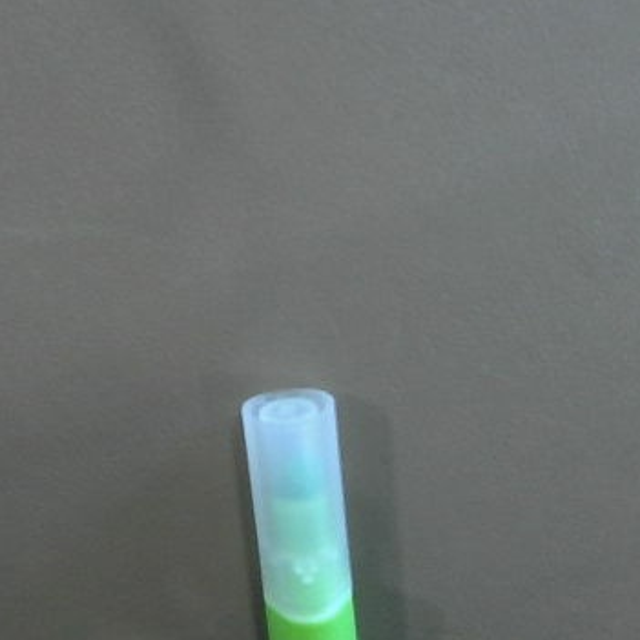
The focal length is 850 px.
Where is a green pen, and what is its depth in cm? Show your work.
Position in the image: (290, 427)
Edge pixels: (258, 542), (345, 534)
Apparent size = sqrt((345 - 258)**2 + (542 - 534)**2) = 87 px
Real size ~ 1.5 cm
Depth = focal length * real size / apparent size = 850 * 1.5 / 87 = 14.7 cm
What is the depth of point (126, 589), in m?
0.157
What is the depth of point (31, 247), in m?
0.144
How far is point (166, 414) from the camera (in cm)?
15.1
